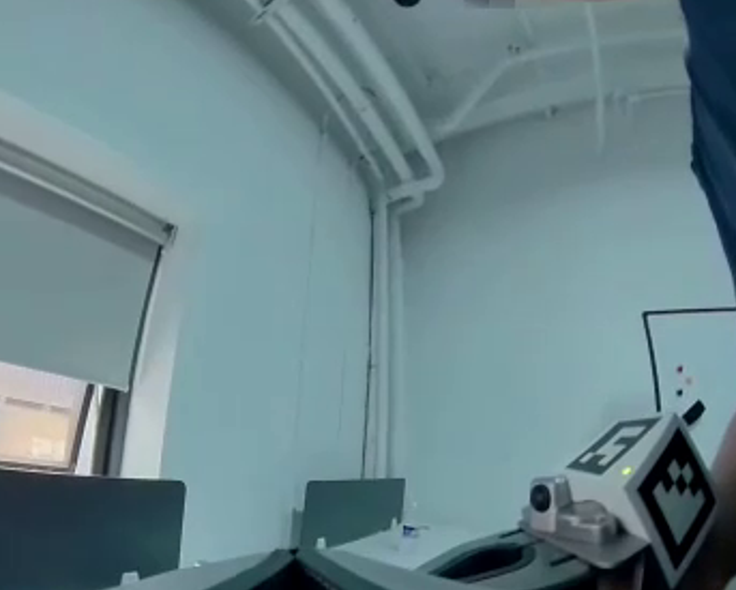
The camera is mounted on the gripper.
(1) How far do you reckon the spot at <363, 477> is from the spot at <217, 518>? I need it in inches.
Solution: 34.6 inches
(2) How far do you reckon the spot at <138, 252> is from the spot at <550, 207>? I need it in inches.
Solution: 86.0 inches
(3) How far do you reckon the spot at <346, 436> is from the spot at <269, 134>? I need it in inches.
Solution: 54.4 inches
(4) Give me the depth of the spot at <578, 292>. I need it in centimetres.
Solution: 173.1 centimetres
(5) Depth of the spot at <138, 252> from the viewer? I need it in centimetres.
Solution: 89.0 centimetres
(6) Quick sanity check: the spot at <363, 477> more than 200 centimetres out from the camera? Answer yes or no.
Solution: no
